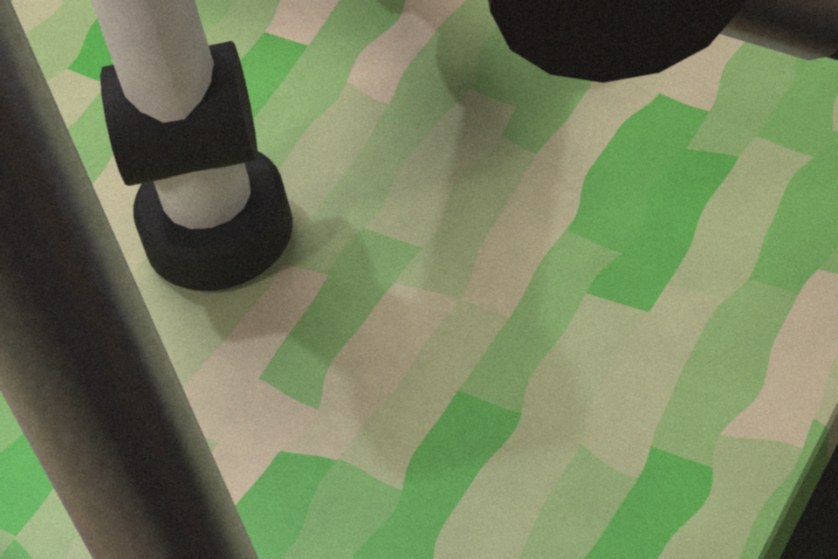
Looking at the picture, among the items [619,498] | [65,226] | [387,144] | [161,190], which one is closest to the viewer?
[65,226]

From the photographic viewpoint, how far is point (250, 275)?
47.75 inches

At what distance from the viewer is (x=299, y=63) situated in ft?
4.33

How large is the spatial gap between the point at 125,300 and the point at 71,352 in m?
0.02

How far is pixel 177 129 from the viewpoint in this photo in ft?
3.74

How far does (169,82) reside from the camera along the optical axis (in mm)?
1118

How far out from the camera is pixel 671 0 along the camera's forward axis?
552 millimetres

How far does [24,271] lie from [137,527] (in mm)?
124

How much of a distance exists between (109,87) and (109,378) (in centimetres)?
51.5

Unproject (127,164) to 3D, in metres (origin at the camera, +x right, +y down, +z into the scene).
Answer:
(-0.148, -0.058, 1.147)

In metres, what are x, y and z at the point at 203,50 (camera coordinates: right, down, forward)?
(-0.107, -0.114, 1.126)

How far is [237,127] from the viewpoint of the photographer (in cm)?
114.1

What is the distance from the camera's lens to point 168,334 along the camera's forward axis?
3.954 ft

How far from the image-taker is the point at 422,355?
1172mm

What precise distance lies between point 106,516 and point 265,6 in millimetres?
701

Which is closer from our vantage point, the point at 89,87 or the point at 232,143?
the point at 232,143

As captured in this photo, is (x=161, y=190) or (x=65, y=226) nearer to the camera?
(x=65, y=226)

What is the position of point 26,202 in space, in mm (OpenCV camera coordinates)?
(-102, -20, 590)

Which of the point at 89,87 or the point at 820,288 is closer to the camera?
the point at 820,288

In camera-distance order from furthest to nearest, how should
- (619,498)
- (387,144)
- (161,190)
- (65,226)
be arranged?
(387,144) → (161,190) → (619,498) → (65,226)

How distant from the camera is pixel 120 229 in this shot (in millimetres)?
1258

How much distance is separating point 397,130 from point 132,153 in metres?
0.19

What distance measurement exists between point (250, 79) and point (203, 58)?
19.2 cm
